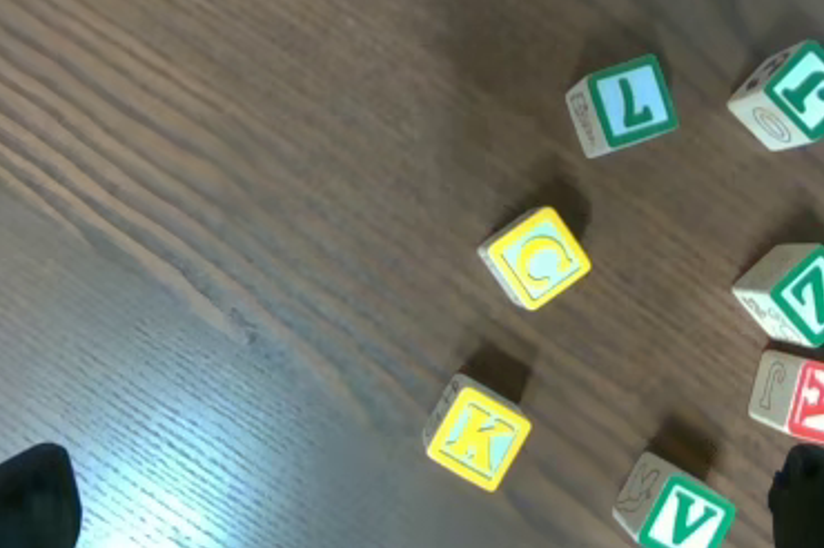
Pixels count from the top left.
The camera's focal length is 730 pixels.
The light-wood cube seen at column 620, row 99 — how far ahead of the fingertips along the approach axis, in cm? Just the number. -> 20.3
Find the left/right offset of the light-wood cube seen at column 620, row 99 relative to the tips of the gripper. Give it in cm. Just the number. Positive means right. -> 7.7
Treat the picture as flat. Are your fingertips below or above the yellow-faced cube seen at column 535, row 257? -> Below.
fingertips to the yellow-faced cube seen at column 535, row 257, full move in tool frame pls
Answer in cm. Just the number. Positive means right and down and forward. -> (4.4, 5.7, 17.2)
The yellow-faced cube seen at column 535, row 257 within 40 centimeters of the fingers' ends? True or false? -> True.
